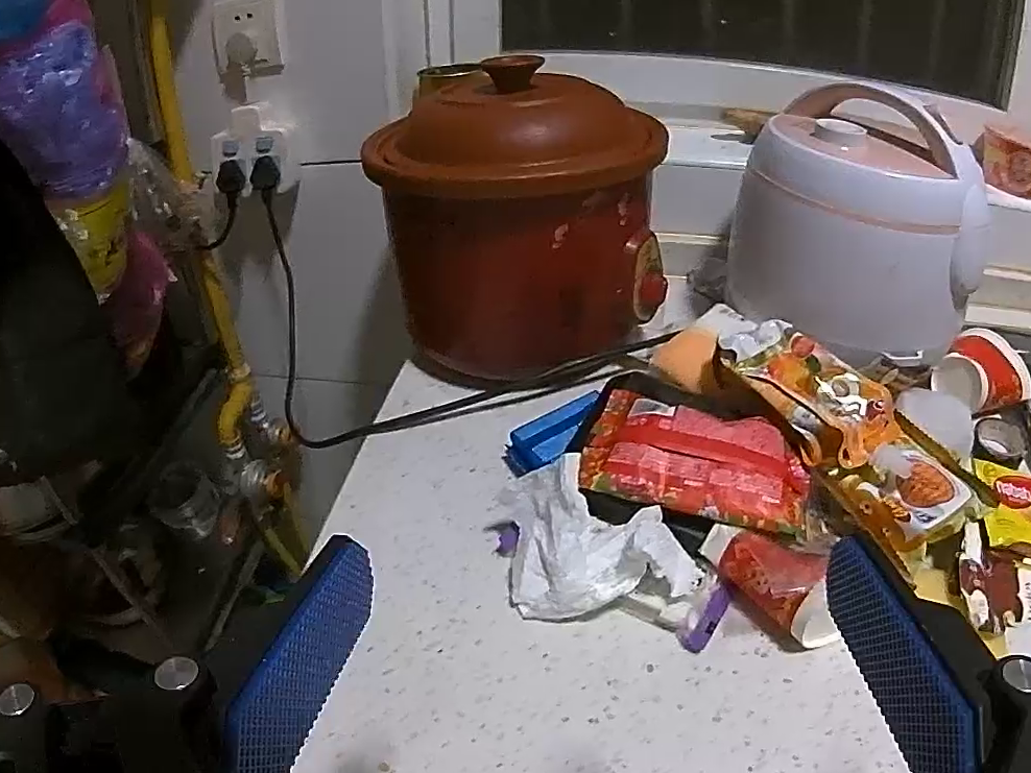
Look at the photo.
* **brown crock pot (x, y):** (516, 241)
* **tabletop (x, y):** (557, 763)
